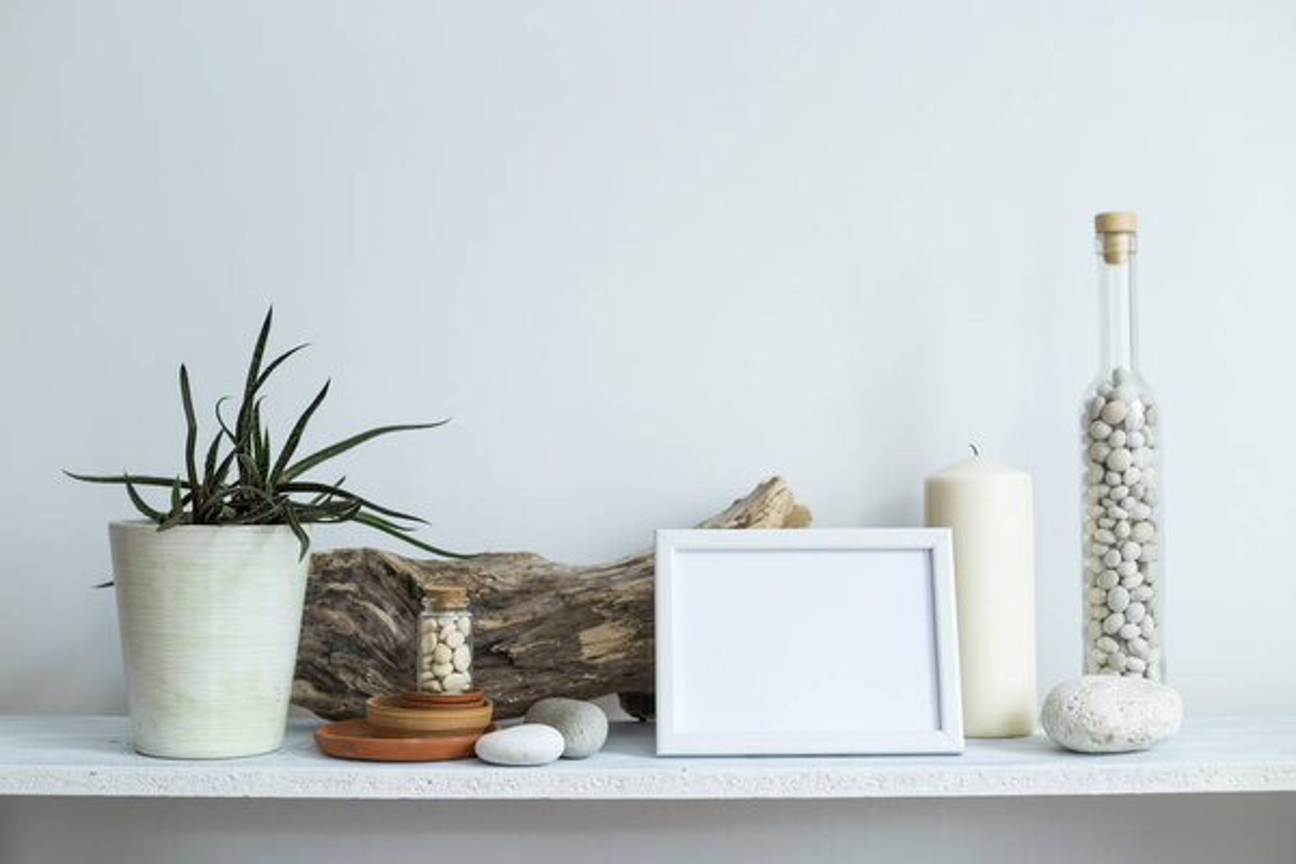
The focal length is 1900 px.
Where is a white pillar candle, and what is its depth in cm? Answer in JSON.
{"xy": [990, 590], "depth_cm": 130.6}
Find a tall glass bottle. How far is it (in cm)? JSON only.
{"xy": [1119, 480], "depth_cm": 131.7}
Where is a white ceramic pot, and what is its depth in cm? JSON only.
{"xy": [208, 633], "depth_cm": 121.6}
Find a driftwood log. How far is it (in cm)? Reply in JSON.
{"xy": [508, 621], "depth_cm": 133.3}
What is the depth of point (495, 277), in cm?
144.1
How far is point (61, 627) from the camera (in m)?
1.435
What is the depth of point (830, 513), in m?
1.433
